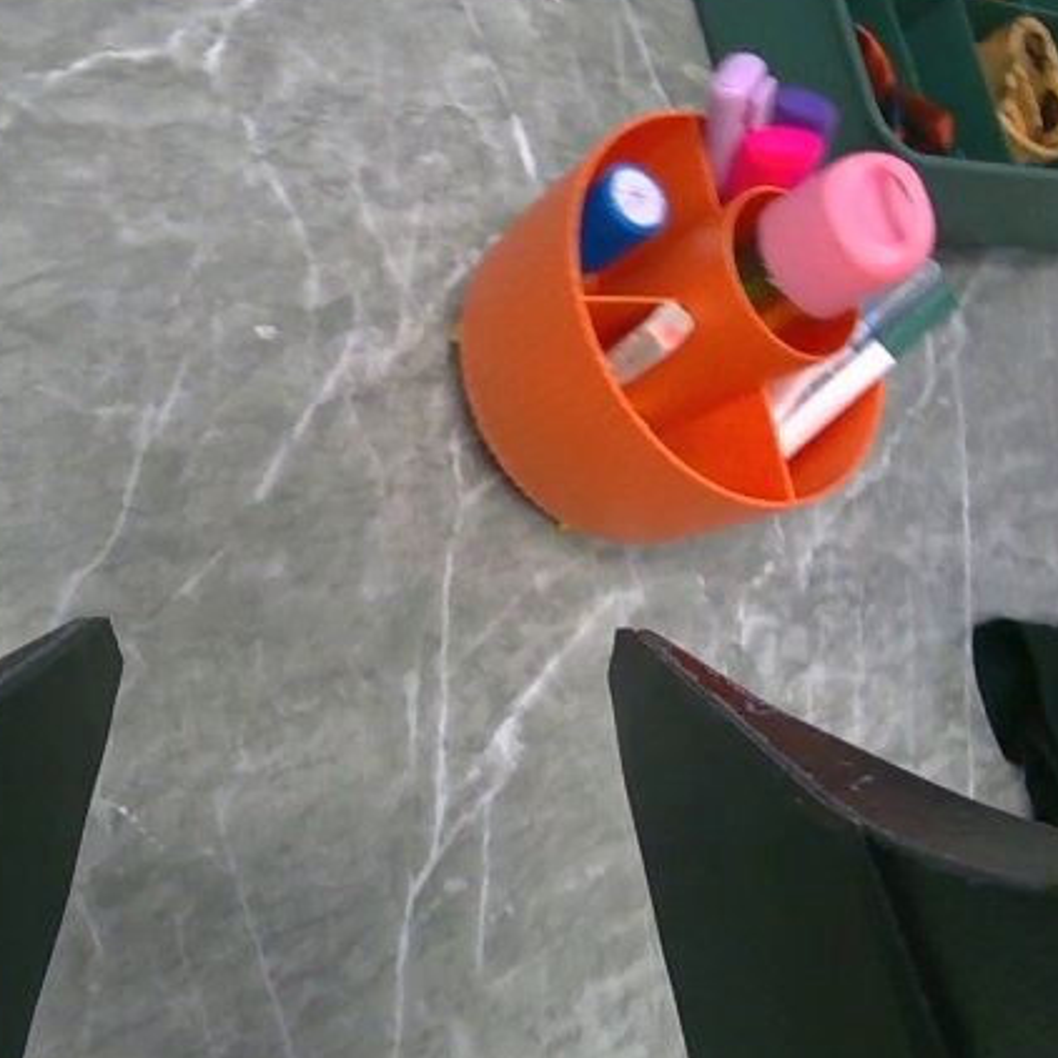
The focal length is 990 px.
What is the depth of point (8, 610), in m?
0.312
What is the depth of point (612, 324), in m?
0.329
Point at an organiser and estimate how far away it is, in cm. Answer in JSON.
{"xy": [618, 472], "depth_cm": 31.7}
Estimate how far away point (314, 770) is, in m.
0.341
